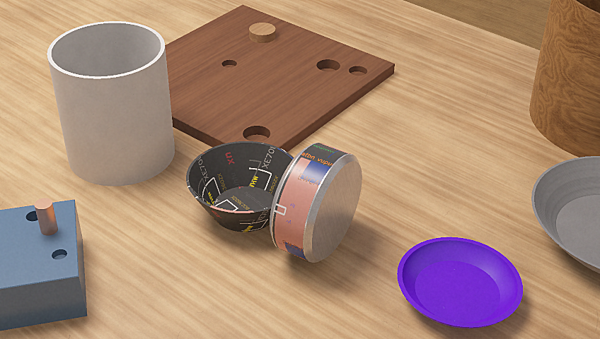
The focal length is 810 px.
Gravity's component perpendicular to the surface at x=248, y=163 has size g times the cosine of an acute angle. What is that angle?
62 degrees
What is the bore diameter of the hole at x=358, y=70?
0.019 meters
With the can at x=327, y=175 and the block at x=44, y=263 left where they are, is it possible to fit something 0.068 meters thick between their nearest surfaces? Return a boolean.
True
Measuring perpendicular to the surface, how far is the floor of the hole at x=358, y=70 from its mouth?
0.007 meters
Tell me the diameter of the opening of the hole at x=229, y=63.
0.015 meters
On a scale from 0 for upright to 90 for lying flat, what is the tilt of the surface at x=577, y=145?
2 degrees
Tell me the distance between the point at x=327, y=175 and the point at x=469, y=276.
0.135 meters
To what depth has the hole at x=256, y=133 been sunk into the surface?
0.010 meters
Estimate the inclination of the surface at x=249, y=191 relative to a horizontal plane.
0 degrees
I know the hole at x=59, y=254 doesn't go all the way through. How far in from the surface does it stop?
0.005 meters
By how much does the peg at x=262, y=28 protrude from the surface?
0.010 meters
